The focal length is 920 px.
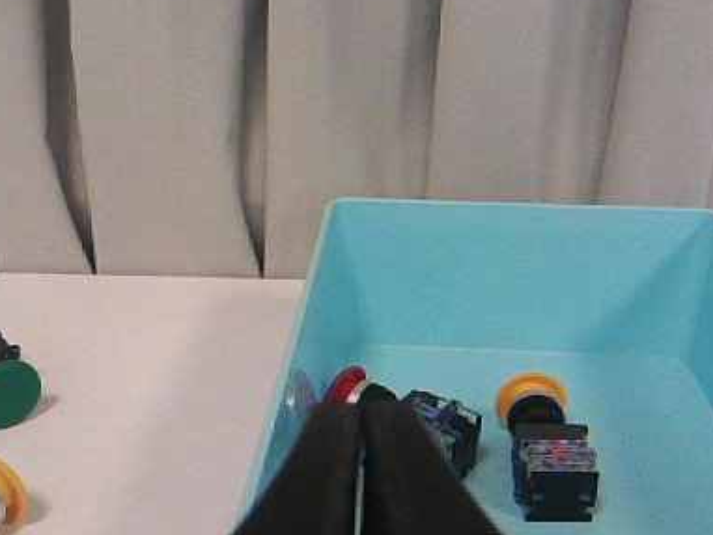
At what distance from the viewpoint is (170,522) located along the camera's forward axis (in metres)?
0.45

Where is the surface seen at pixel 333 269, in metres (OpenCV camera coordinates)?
(-0.014, 0.001, 0.534)

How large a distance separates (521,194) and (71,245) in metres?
0.33

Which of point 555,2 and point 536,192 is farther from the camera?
point 536,192

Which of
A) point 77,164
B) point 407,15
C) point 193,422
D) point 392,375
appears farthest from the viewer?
point 77,164

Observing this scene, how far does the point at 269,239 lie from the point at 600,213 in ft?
0.81

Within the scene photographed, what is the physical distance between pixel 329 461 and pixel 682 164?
58.3cm

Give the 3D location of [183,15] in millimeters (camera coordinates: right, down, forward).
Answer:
(-111, -162, 589)

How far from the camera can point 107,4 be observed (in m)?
0.59

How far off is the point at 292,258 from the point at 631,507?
0.32m

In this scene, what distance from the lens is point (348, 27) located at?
23.62 inches

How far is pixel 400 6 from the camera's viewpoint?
606 mm

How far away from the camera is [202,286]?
0.68 meters

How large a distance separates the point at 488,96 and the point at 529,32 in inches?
1.94

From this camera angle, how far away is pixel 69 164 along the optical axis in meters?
0.66

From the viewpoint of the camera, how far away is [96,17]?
0.59m

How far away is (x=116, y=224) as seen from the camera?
0.68 meters

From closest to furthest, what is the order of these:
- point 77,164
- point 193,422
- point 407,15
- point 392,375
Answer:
1. point 193,422
2. point 392,375
3. point 407,15
4. point 77,164

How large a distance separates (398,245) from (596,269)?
12.2cm

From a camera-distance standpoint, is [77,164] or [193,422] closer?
[193,422]

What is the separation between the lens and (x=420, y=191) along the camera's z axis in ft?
2.22

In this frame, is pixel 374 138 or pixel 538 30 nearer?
pixel 538 30

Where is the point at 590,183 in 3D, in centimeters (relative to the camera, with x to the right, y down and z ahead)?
(17.0, -6.1, 66.6)
